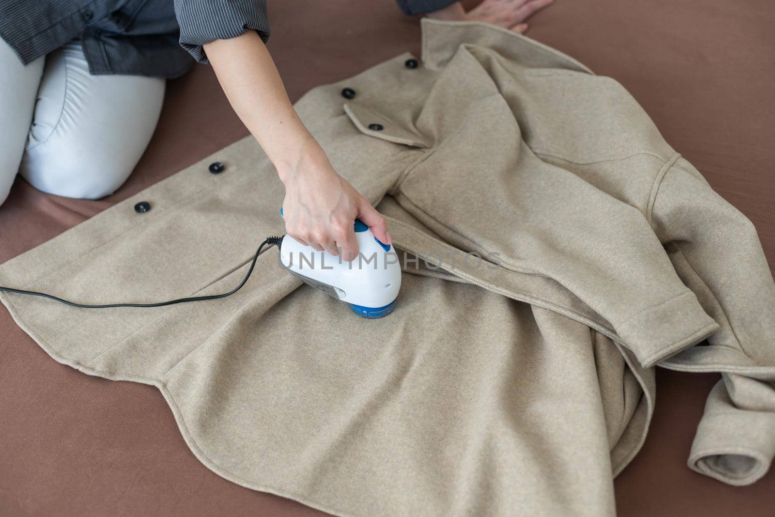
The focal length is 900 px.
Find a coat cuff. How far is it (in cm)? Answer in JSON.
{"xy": [666, 329], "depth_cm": 107.0}
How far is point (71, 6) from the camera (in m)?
1.480
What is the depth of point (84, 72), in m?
1.491
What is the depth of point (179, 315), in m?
1.242
